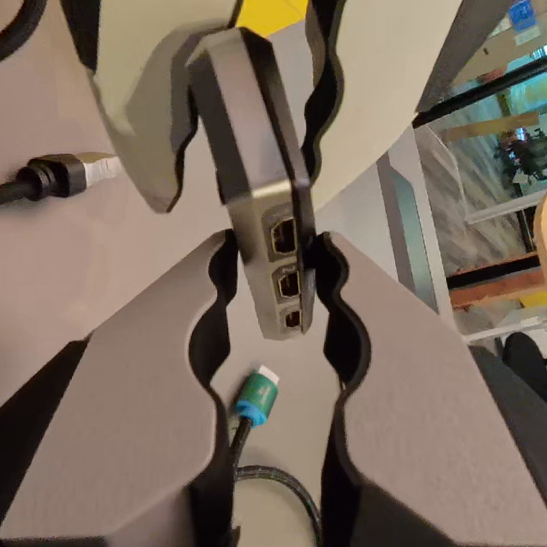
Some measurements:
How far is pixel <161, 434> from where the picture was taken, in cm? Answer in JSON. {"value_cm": 7.6}
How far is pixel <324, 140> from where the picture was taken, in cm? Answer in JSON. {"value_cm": 14.3}
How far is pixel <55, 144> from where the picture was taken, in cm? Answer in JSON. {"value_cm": 24.0}
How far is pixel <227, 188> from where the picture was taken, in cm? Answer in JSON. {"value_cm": 10.1}
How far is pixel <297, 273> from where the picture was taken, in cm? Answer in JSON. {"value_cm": 12.3}
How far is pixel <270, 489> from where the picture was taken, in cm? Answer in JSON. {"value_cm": 29.7}
